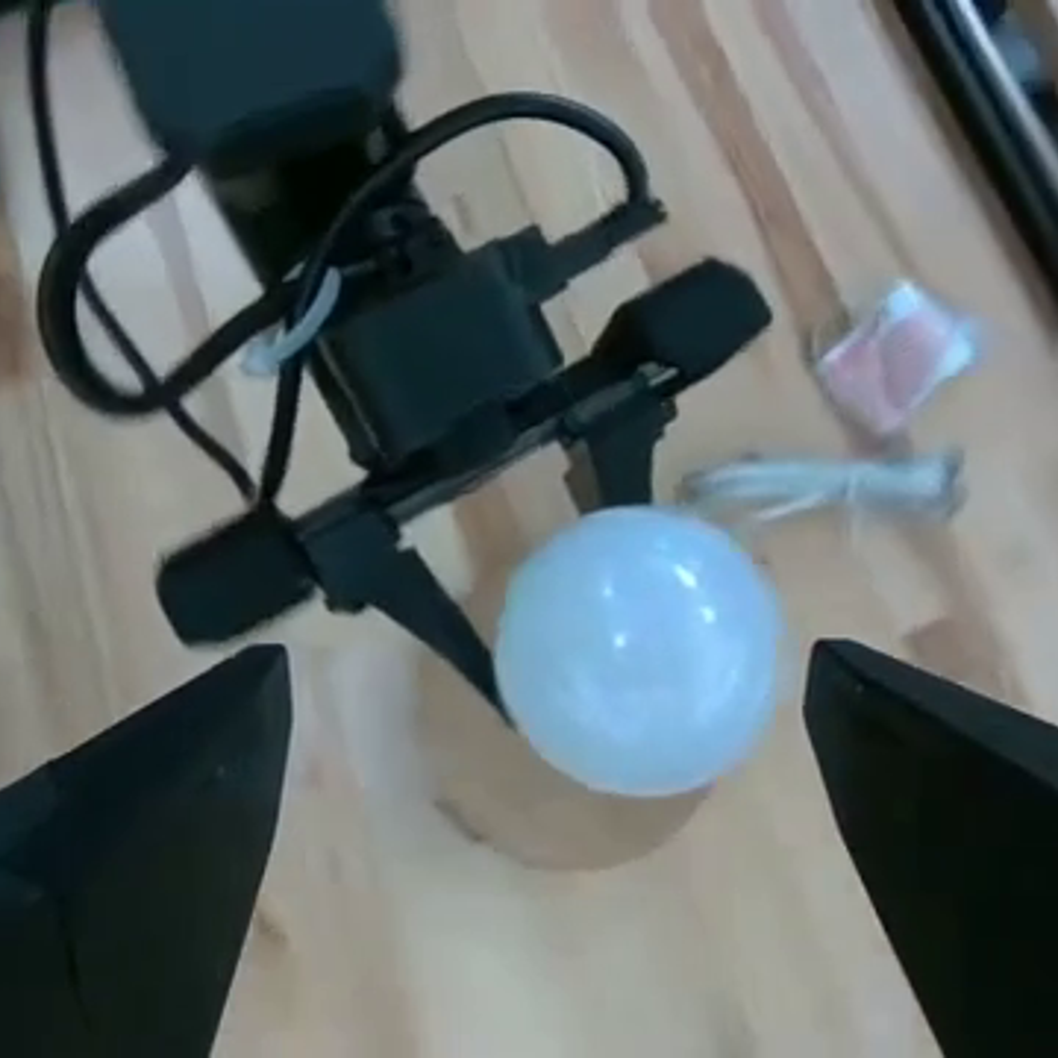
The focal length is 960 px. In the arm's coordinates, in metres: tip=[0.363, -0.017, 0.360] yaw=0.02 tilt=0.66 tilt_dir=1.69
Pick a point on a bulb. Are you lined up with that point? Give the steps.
Bulb: pixel (639, 648)
Spot straight below the gripper: (573, 792)
Error right in the image ≈ 0.012 m
Error up in the image ≈ 0.018 m
Image right, in the arm's axes = (cos(yaw), sin(yaw)) = (cos(0.02), sin(0.02)) = (1.000, 0.020)
Image up, in the arm's axes = (-sin(yaw), cos(yaw)) = (-0.020, 1.000)
Move = error right * image right + error up * image up = 0.012 * (1.000, 0.020) + 0.018 * (-0.020, 1.000) = (0.012, 0.018) m
New position = tip + move = (0.363, -0.017) + (0.012, 0.018) = (0.375, 0.001) m
Distance to move = sqrt(0.012^2 + 0.018^2) = 0.022 m
Lined up (within 0.02 m)? 0.022 >= 0.02, so no
